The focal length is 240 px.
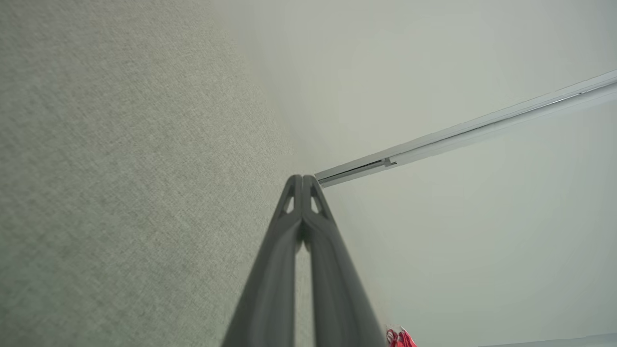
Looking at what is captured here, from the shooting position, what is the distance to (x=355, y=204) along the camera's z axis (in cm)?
83.7

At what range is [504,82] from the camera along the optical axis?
581mm

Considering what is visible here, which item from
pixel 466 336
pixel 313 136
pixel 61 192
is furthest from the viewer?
pixel 466 336

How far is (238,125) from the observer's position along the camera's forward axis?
271 mm

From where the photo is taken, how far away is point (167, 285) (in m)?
0.145

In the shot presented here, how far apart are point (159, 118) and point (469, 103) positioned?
71.1 cm

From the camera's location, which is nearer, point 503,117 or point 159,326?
point 159,326

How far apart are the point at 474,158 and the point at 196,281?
0.774 m

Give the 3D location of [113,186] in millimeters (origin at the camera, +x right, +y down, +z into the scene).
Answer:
(-116, 13, 138)

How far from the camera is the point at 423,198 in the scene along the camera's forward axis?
0.776m

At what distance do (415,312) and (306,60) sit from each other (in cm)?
112.8

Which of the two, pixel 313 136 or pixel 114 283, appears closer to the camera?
pixel 114 283

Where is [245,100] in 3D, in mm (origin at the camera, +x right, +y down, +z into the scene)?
(-82, -85, 307)

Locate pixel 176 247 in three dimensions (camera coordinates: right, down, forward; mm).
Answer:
(-89, 56, 158)

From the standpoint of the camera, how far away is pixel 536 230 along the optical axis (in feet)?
2.440

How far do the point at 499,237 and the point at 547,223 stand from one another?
0.142m

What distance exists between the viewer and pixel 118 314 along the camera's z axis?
0.119 metres

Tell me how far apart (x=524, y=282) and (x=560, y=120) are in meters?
0.623

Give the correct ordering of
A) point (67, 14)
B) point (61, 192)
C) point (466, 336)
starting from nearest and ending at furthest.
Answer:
1. point (61, 192)
2. point (67, 14)
3. point (466, 336)

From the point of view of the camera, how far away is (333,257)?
6.5 centimetres

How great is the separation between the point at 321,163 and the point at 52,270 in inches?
27.67

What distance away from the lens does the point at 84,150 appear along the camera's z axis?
5.12 inches

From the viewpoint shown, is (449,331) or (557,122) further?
(449,331)
